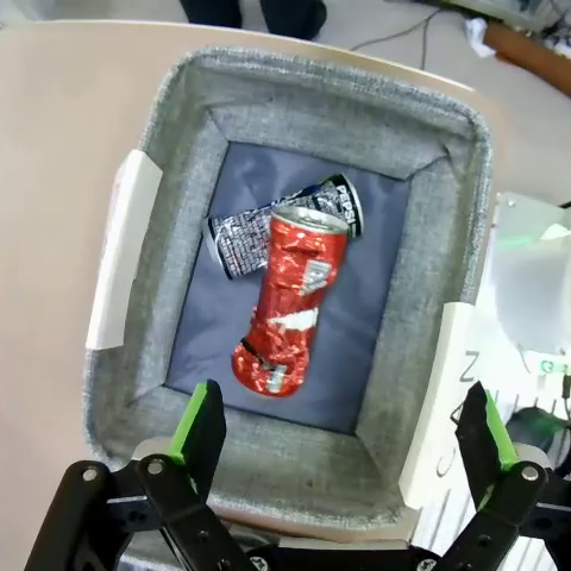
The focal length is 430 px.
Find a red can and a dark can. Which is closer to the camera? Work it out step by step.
Red can: pixel (307, 238), depth: about 26.5 cm
Dark can: pixel (236, 238), depth: about 31.1 cm
Comparison: 26.5 < 31.1
Closer: red can
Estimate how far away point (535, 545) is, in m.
0.474
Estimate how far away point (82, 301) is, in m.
0.346
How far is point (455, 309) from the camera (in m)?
0.251
